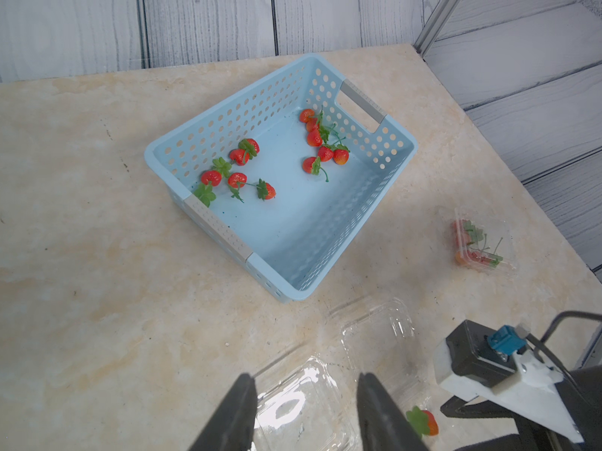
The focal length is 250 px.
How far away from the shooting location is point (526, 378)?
0.18m

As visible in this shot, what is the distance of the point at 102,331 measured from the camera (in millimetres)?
242

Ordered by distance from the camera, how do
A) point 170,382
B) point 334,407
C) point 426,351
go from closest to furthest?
point 170,382, point 334,407, point 426,351

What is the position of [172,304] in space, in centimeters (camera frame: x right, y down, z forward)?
(-13.9, 8.1, 26.8)

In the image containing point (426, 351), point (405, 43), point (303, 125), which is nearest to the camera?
point (426, 351)

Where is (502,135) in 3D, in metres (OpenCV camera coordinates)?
(0.484, -0.203, 0.623)

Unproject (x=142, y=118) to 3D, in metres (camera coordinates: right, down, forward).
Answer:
(-0.219, -0.138, 0.350)

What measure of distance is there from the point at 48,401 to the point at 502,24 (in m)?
0.93

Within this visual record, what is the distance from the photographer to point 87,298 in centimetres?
24.9

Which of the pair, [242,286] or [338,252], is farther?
[242,286]

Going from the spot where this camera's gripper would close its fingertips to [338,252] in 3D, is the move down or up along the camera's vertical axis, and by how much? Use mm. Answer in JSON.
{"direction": "up", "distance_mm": 27}

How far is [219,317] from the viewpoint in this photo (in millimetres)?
276

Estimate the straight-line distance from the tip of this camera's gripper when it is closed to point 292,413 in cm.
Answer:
21.1

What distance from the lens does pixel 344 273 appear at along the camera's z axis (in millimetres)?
343

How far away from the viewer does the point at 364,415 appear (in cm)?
8.3

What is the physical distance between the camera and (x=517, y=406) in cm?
18.3

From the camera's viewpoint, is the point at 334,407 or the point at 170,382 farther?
the point at 334,407

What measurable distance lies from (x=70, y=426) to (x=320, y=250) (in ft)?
0.96

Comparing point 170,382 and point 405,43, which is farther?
point 405,43

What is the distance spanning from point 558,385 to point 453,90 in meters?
0.69

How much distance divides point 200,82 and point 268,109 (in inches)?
5.14

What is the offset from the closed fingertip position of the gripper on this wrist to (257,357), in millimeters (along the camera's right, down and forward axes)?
(-46, 82, 177)

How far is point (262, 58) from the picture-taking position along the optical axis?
18.80 inches

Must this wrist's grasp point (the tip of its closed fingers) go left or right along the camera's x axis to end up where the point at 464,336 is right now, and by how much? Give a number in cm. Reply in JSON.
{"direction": "right", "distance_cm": 12.7}

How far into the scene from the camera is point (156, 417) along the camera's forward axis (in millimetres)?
227

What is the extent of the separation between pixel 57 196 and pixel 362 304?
14.91 inches

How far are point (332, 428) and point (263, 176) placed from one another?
0.30 meters
